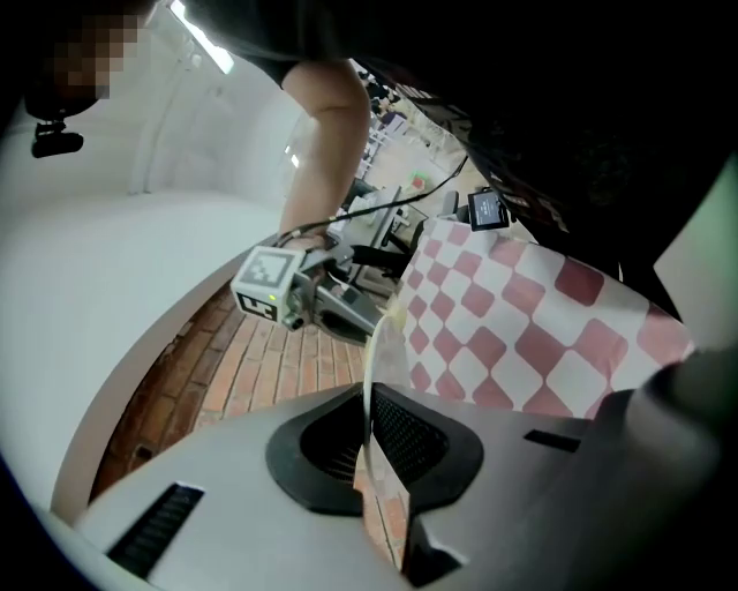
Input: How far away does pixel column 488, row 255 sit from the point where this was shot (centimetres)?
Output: I'd say 37.0 cm.
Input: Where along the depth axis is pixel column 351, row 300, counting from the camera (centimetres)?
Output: The camera is 19.7 cm from pixel column 351, row 300.
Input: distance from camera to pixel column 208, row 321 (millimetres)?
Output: It's roughly 462 mm from the lens.
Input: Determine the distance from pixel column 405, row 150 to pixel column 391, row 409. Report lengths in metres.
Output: Estimated: 2.761 m.
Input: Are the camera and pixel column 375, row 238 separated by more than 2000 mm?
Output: No
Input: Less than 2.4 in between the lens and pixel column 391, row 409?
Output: No
